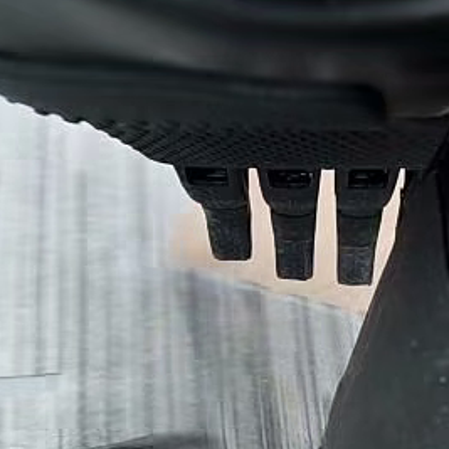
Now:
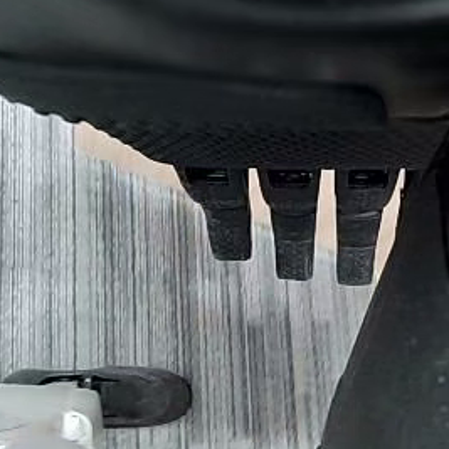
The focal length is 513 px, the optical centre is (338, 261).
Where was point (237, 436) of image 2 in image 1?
out of view
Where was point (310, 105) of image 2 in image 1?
on the gripper
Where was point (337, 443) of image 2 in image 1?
on the gripper
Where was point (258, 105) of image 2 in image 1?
on the gripper
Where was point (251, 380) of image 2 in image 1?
out of view
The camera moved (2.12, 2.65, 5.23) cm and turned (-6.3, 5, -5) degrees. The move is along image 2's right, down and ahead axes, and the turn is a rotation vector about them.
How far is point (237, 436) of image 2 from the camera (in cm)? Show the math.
In image 1: out of view, so can't triangulate
Estimated depth ≈ 63.7 cm
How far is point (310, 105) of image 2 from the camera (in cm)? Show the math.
In image 1: it moves with the camera, so can't triangulate
Estimated depth ≈ 6.4 cm
